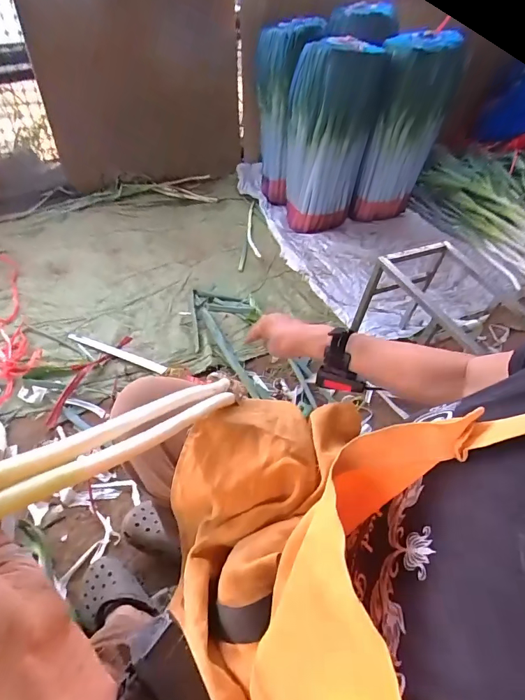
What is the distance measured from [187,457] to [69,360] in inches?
32.89

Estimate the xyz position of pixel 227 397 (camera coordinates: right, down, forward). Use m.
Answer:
(-0.043, 0.057, 0.493)

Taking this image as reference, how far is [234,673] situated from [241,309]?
1037mm

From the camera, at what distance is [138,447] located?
0.347 m

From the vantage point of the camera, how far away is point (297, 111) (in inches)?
53.22

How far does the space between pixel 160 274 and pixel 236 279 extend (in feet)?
0.896

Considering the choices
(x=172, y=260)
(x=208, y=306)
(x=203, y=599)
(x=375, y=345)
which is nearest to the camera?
(x=203, y=599)

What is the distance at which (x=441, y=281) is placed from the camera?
1.559 meters

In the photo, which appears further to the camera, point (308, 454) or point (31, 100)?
point (31, 100)

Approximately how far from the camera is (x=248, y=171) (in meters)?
2.008

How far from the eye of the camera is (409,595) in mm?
207

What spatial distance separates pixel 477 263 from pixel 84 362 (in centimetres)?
148.2

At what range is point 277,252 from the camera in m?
1.552

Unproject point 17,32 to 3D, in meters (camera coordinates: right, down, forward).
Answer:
(-0.902, -1.170, 1.495)

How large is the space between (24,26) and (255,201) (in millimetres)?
1043

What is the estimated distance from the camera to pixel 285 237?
163.3 centimetres

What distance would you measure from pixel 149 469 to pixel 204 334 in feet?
2.514

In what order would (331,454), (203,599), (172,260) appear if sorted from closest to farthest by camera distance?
(203,599)
(331,454)
(172,260)

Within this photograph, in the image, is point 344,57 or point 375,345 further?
point 344,57

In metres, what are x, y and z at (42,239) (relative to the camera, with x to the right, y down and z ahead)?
(-0.846, -0.427, 1.563)

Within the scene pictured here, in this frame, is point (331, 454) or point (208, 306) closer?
point (331, 454)

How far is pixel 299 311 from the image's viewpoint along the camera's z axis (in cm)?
133.3

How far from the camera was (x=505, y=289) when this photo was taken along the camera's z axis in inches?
59.21
